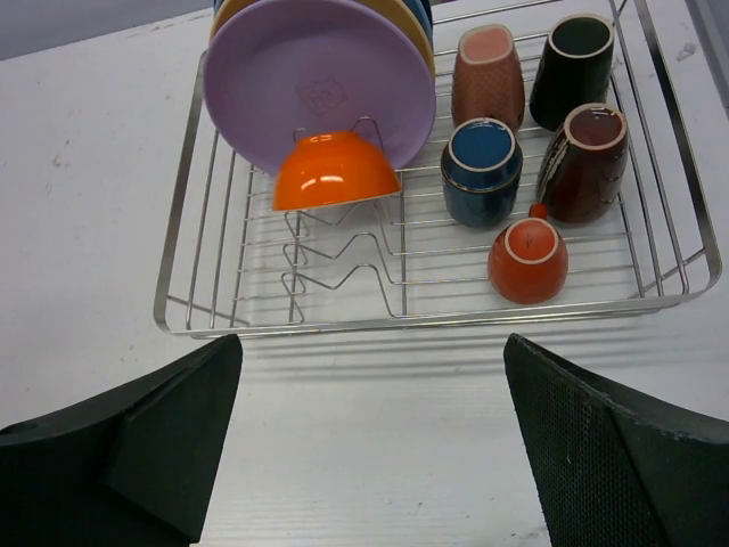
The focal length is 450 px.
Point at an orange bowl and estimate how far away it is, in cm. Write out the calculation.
Position in the image: (335, 171)
Endpoints: (277, 177), (387, 160)
Size in pixels = √((387 − 277)² + (177 − 160)²) = 111 px
Physical size ≈ 9.3 cm
Depth = focal length × physical size ÷ size in pixels = 450 × 9.3 ÷ 111 = 37.7 cm
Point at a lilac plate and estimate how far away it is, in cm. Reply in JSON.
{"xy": [308, 80], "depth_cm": 37.8}
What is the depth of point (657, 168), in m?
0.39
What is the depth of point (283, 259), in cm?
47.0
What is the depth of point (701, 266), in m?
0.37
